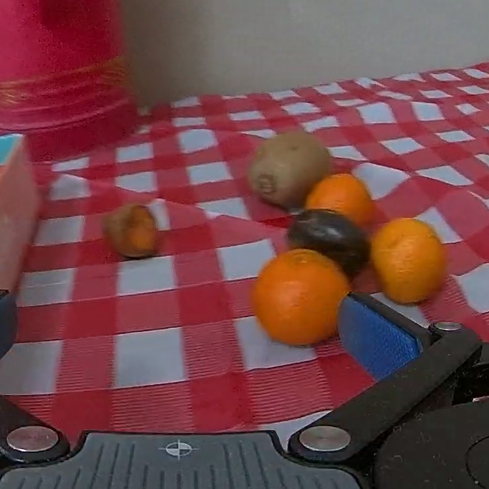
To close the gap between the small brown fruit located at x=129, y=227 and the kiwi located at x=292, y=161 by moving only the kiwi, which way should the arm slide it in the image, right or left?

left

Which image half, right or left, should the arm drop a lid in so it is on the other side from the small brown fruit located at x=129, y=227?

right

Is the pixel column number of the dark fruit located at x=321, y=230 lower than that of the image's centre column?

no

